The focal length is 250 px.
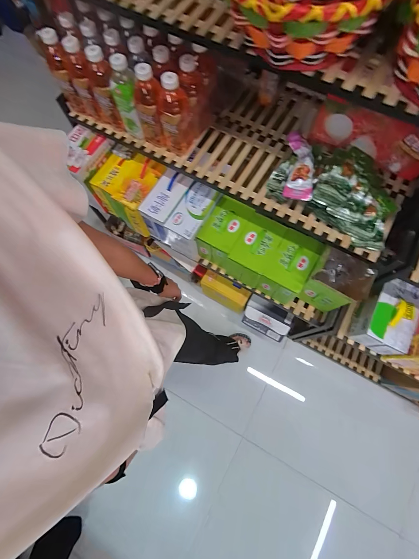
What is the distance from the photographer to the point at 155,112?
71.3cm

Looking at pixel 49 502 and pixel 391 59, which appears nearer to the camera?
pixel 49 502

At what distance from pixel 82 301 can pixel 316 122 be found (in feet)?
2.90

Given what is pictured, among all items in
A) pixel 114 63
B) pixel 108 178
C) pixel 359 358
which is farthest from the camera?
pixel 359 358

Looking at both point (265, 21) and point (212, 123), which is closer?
point (265, 21)

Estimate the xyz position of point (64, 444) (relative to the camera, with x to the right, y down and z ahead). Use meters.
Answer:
(-0.142, 0.161, 0.247)

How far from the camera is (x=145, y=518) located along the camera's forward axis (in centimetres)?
136.6

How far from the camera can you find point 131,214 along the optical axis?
937mm

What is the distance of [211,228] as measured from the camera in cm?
93.0

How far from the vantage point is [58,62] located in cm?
75.2

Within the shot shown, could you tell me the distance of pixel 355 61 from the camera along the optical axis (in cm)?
52.0

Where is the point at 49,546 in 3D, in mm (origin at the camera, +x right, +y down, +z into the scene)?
(-640, 1071, 1015)

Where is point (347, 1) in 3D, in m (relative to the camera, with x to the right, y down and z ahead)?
(0.205, -0.415, 0.378)

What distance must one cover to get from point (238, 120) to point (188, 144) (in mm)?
206

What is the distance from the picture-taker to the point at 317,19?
39.1 cm

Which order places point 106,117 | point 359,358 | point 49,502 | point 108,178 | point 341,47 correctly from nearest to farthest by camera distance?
point 49,502 → point 341,47 → point 106,117 → point 108,178 → point 359,358

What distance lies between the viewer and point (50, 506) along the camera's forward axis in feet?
0.75

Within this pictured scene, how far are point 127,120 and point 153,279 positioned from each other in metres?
0.54

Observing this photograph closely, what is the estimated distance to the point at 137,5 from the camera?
0.57 meters

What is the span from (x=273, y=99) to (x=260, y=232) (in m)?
0.44

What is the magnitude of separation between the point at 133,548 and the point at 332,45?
2.03 meters

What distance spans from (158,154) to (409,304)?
1.00 metres

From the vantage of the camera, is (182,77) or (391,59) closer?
(391,59)
